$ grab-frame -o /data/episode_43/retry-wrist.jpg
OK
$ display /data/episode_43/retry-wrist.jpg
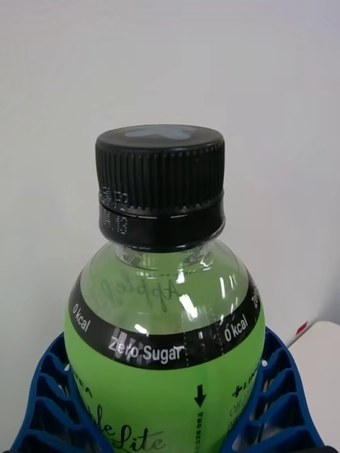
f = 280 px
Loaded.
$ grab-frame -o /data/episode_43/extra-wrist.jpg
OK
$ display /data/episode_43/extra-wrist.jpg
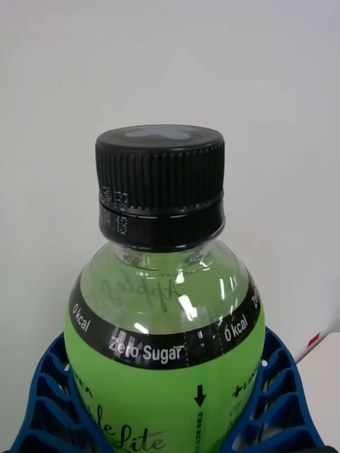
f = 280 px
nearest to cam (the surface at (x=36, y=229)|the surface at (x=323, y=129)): the surface at (x=36, y=229)
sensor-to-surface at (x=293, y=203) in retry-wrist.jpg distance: 17.2 inches
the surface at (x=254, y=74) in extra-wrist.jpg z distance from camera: 10.9 inches
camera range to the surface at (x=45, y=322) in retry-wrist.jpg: 9.7 inches
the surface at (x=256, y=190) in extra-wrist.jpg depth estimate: 13.0 inches
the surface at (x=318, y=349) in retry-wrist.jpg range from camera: 23.4 inches
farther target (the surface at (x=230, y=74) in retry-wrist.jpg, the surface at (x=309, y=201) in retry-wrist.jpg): the surface at (x=309, y=201) in retry-wrist.jpg
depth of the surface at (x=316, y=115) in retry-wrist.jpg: 15.9 inches
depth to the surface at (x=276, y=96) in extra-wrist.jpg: 11.8 inches
